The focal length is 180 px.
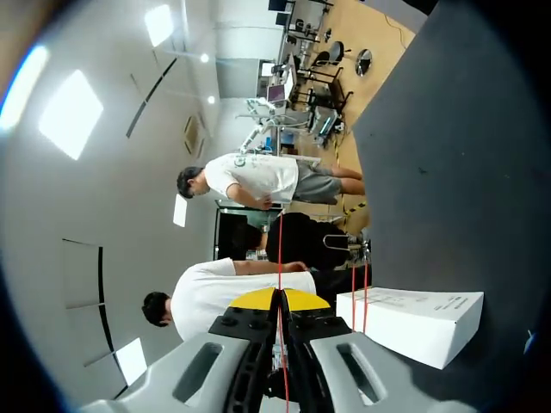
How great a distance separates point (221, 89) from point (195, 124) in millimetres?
2101

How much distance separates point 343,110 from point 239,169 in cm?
174.1

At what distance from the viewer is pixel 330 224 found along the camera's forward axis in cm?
145.0

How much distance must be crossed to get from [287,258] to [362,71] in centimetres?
207.0

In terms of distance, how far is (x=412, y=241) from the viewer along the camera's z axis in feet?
0.888

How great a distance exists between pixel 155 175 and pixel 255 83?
163.11 inches

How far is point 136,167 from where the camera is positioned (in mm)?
1737

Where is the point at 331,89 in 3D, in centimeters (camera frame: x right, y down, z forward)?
(74.9, -176.8, 213.4)

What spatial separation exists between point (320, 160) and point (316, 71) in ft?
4.784

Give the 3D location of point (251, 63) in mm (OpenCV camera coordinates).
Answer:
(-782, -4030, 3708)

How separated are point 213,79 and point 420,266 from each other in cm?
555.3

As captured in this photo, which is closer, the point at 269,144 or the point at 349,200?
the point at 349,200

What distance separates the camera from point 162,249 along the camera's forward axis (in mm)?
2574

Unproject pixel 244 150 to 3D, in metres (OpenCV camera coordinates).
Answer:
(-0.525, -0.895, 2.552)

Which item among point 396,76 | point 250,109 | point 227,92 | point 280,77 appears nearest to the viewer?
point 396,76

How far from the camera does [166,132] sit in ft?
7.709

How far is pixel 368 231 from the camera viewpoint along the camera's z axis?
5.032ft

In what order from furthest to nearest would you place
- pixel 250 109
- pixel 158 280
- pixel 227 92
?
pixel 227 92 > pixel 250 109 > pixel 158 280

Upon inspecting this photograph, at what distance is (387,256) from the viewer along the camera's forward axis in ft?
1.108

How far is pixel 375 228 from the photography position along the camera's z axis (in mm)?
392

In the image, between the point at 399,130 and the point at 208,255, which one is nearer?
the point at 399,130

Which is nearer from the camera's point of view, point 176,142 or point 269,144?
point 176,142

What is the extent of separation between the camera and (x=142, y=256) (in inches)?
77.04
